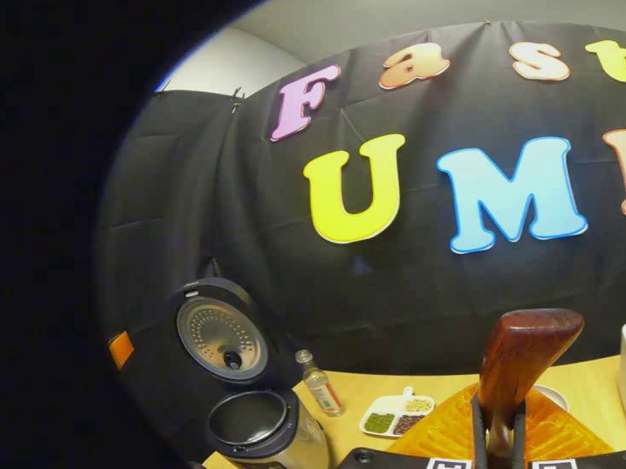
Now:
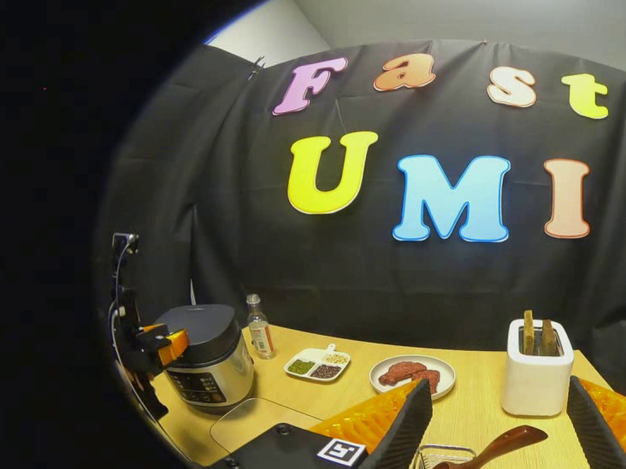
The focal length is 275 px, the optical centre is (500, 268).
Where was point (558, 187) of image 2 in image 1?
[624, 161]
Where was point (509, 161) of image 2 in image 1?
[566, 140]
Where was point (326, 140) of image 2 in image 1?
[343, 154]
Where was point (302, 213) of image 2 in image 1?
[337, 244]
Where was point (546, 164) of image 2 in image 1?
[606, 137]
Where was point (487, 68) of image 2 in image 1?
[504, 46]
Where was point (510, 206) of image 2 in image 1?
[580, 190]
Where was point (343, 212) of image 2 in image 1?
[386, 233]
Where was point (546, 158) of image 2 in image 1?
[604, 130]
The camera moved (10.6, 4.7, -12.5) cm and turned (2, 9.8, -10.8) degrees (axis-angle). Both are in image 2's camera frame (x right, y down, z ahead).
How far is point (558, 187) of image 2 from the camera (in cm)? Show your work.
Same point in image 1: (624, 161)
Lens distortion: too large to triangulate
Depth ≈ 91.2 cm
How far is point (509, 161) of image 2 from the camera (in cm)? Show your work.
Same point in image 1: (566, 140)
Lens distortion: too large to triangulate
Depth ≈ 87.7 cm
